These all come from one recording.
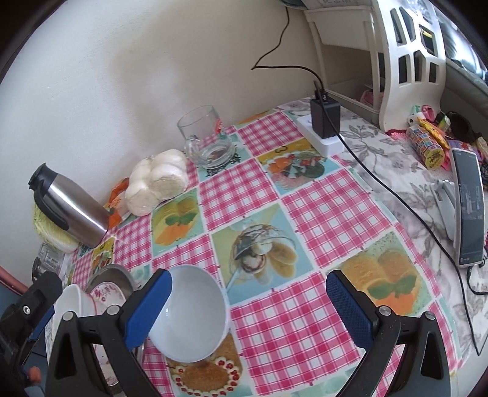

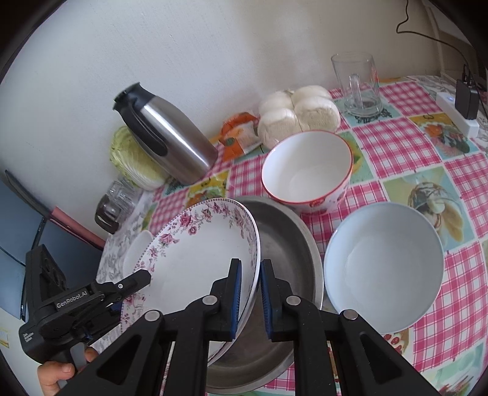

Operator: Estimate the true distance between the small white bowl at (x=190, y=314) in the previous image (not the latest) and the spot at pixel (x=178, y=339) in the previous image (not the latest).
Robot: A straight line from the small white bowl at (x=190, y=314) in the previous image (not the latest) to the spot at pixel (x=178, y=339) in the previous image (not the latest) would be 36 mm long.
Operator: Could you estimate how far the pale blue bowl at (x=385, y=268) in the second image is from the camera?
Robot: The pale blue bowl at (x=385, y=268) in the second image is at a depth of 139 mm.
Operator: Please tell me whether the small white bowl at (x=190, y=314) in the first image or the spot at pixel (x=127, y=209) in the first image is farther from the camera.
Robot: Comparing how far the small white bowl at (x=190, y=314) in the first image and the spot at pixel (x=127, y=209) in the first image are from the camera, the farther is the spot at pixel (x=127, y=209) in the first image.
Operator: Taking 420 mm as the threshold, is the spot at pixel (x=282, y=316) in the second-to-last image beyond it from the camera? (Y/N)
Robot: N
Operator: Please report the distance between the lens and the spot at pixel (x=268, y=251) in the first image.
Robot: From the lens, the spot at pixel (x=268, y=251) in the first image is about 245 mm away.
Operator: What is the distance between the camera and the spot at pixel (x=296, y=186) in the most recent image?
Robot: The range from the camera to the spot at pixel (x=296, y=186) in the most recent image is 260 mm.
